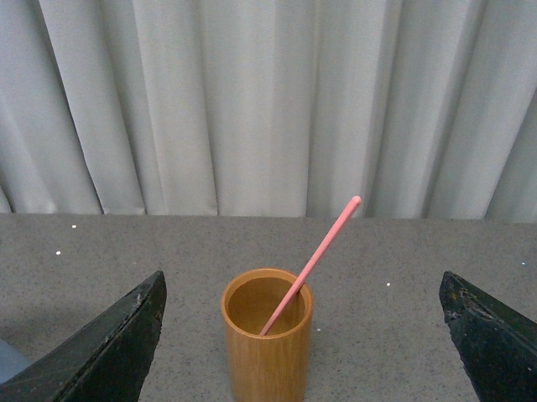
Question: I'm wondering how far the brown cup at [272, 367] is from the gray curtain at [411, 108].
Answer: approx 490 mm

